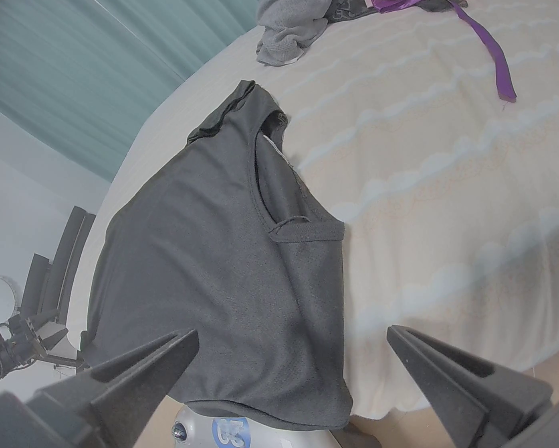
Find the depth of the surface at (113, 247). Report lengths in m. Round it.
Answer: 0.41 m, roughly.
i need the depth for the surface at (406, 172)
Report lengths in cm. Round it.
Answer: The depth is 13 cm.
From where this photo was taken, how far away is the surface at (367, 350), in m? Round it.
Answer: It's about 0.10 m away.
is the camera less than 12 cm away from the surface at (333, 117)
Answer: no
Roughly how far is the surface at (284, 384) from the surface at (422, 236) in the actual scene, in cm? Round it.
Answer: Approximately 13 cm.
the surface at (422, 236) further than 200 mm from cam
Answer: no
